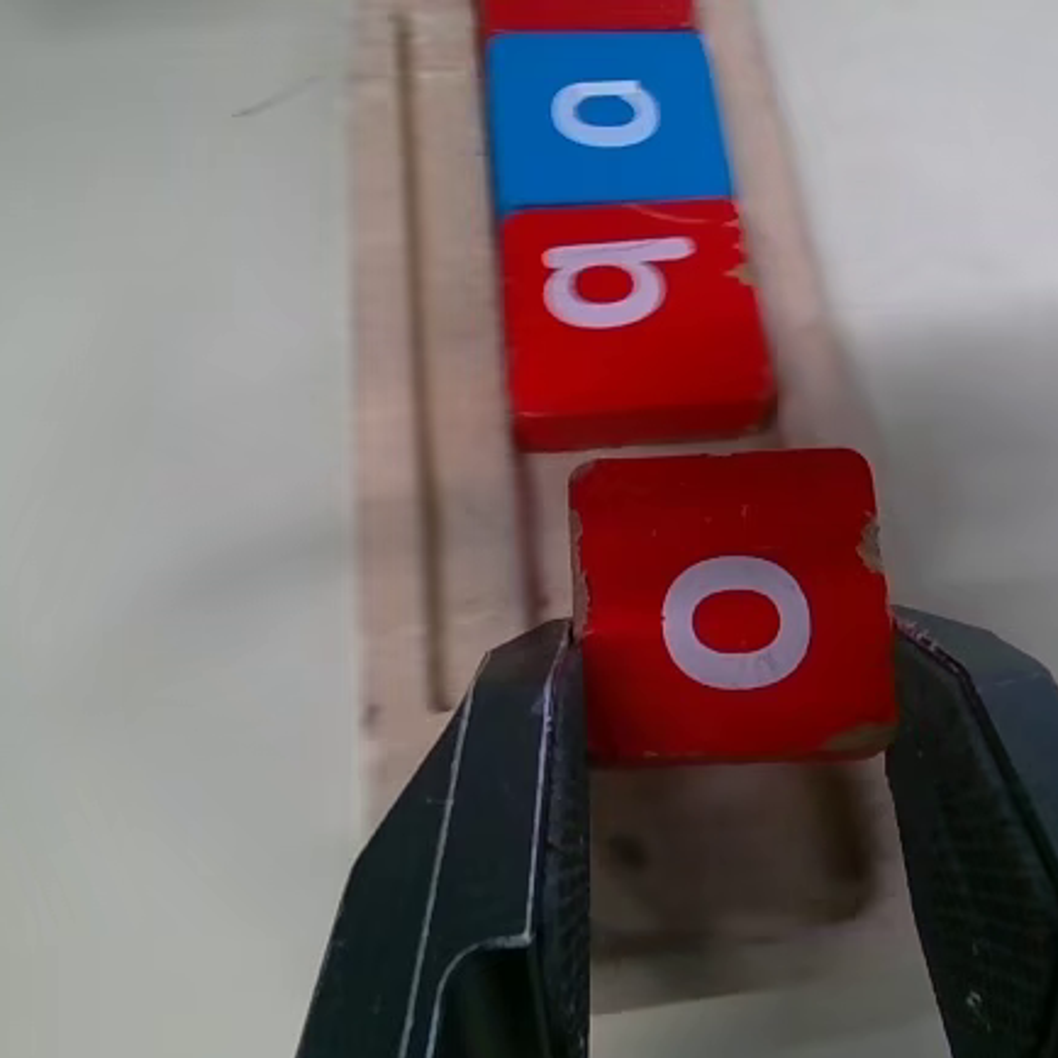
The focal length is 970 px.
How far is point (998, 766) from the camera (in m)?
0.07
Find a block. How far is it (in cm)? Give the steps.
Location: (732, 622)
Endpoints: (575, 617), (885, 599)
Size in pixels = √((885 − 575)² + (617 − 599)²) = 311 px
Actual size ≈ 2.9 cm
Depth = focal length × actual size / size in pixels = 970 × 2.9 / 311 = 9.0 cm
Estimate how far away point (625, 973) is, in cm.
9.4
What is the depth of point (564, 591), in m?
0.11
